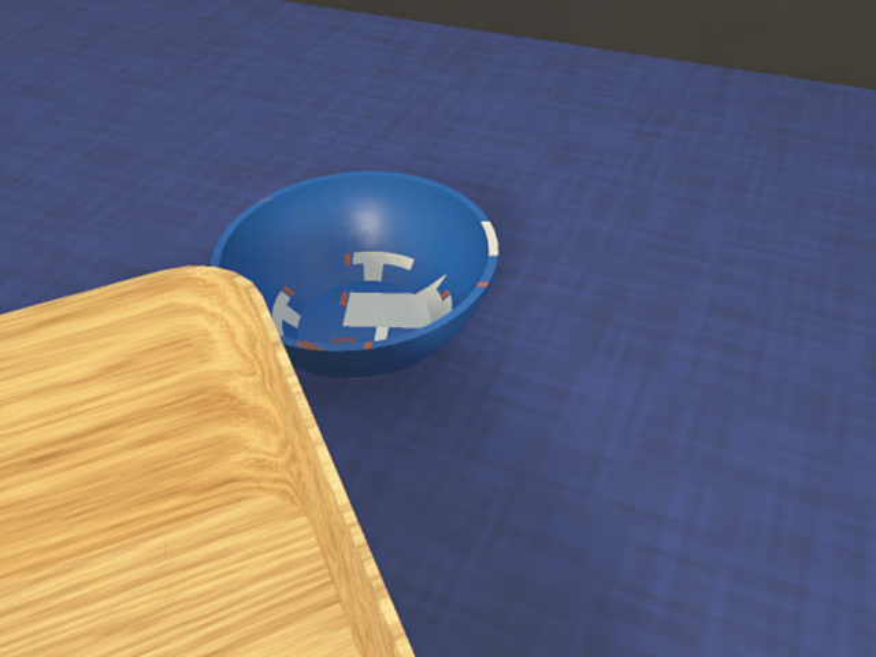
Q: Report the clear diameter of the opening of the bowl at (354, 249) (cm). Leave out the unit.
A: 7.8
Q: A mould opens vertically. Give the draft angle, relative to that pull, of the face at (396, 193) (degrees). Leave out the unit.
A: 17
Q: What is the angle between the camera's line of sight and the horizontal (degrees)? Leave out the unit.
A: 43
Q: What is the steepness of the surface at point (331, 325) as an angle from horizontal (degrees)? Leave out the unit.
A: 0
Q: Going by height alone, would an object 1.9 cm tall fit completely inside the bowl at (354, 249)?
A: yes
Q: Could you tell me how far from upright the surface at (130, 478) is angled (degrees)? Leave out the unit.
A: 0
